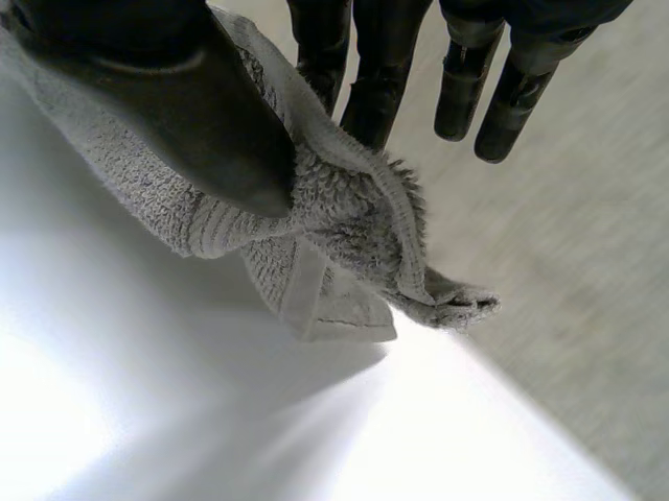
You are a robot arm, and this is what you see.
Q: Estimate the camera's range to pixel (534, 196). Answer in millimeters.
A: 569 mm.
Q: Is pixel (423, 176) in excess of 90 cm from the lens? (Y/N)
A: N.
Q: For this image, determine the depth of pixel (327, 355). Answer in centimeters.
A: 42.4 cm.
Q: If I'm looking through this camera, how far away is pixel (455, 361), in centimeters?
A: 55.9 cm.
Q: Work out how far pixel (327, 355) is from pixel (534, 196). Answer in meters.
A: 0.368 m.
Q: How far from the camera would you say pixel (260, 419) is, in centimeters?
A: 33.0 cm.
